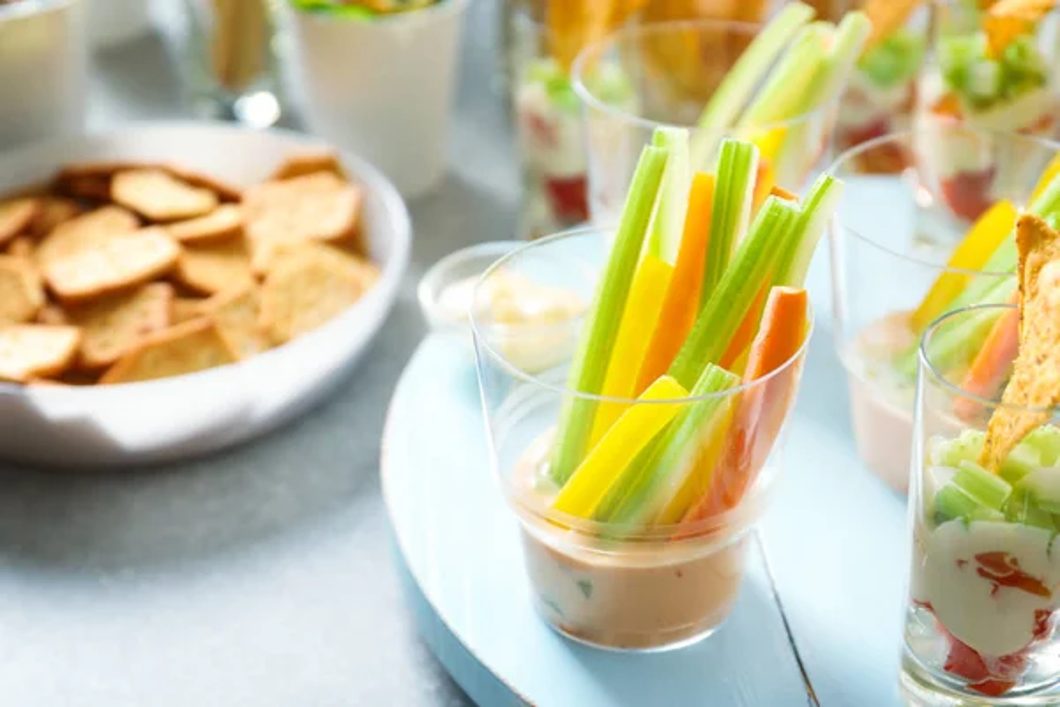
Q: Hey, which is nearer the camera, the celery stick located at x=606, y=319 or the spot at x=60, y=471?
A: The celery stick located at x=606, y=319 is nearer.
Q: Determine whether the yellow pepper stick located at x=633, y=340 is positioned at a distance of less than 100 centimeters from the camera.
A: Yes
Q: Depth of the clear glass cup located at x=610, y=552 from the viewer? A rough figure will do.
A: Its depth is about 48 centimeters.
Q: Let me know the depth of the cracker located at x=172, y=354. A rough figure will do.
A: It's roughly 60 centimeters from the lens.
